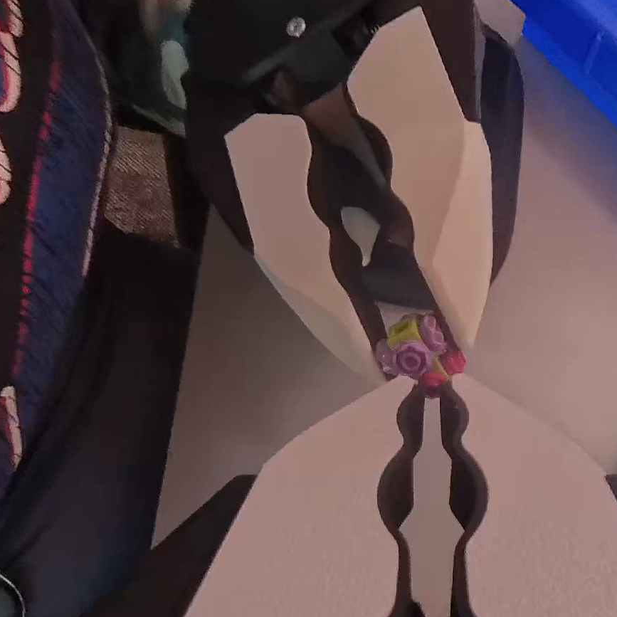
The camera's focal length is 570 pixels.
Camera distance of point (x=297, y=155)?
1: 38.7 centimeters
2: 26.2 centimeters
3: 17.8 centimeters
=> 3
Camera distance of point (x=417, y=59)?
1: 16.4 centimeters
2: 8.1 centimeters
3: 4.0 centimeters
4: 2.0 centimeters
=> 1
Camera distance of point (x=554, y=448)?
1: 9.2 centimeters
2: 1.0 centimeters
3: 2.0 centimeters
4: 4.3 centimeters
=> 1
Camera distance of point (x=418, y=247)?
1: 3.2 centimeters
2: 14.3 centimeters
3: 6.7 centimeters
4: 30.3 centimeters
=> 2
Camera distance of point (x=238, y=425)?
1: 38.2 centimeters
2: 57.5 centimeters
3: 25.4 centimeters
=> 3
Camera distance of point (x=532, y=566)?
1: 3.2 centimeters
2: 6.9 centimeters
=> 2
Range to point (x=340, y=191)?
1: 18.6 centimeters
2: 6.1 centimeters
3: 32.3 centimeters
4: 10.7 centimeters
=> 1
